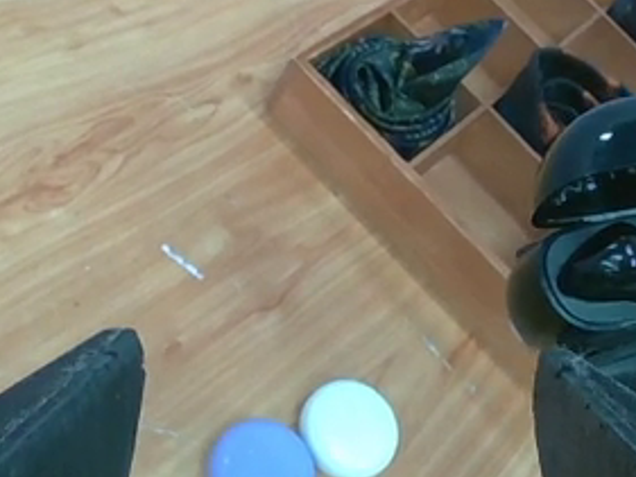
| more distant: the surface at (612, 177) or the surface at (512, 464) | the surface at (512, 464) |
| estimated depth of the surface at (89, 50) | 496 mm |
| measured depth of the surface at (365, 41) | 523 mm |
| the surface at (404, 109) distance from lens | 489 mm |
